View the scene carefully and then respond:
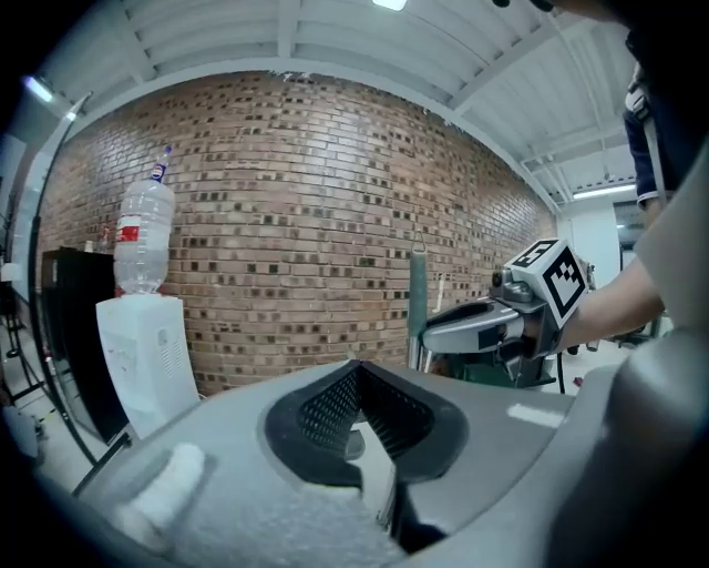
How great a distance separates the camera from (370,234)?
903 millimetres

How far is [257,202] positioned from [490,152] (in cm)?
225.8

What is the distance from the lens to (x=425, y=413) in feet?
0.171

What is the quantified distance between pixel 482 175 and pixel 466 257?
34.74 inches

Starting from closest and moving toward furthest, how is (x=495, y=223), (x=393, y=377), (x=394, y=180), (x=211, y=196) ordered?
(x=393, y=377), (x=211, y=196), (x=394, y=180), (x=495, y=223)

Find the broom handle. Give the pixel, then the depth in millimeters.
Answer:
(415, 300), 172 millimeters

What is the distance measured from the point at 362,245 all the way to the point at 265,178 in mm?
629

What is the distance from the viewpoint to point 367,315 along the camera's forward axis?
920 mm

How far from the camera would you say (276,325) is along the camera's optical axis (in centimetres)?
77.9

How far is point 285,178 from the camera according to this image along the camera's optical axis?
29.67 inches

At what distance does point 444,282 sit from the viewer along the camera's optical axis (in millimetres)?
1078

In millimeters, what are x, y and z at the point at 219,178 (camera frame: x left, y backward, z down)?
(712, -649, -532)

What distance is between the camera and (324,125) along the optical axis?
787 mm

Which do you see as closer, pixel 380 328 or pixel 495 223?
pixel 380 328

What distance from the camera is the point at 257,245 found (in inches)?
28.99

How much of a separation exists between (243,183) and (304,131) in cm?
46.2

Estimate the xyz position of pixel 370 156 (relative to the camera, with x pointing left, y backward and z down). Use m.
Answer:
(-0.083, -0.883, -0.746)

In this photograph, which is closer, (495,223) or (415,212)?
(415,212)
